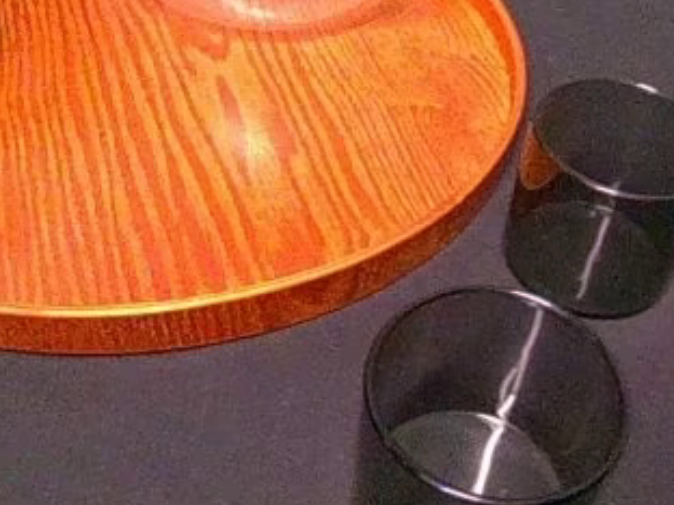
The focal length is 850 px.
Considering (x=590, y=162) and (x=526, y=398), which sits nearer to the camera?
(x=526, y=398)

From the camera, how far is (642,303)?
288 millimetres

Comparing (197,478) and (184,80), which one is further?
(184,80)

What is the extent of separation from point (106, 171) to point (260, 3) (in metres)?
0.107

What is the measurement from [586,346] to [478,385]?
0.138ft

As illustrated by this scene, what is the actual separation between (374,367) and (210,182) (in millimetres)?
147

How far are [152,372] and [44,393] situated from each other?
3.1 centimetres

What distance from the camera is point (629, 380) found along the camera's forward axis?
0.272 m

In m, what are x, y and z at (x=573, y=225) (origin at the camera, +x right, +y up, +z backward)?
(0.077, 0.009, -0.272)

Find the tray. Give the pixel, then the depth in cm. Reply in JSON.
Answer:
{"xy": [191, 126], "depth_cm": 35.7}

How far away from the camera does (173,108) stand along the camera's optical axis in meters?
0.364

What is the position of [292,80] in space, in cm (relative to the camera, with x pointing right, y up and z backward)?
(-1.9, 7.5, -38.3)

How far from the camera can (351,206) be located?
326mm

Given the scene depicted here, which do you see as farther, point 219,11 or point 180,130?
point 219,11

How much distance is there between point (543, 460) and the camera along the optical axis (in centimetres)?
24.8

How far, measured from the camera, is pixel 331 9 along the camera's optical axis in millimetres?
391

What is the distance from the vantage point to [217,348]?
0.915 ft

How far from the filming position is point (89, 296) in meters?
0.289
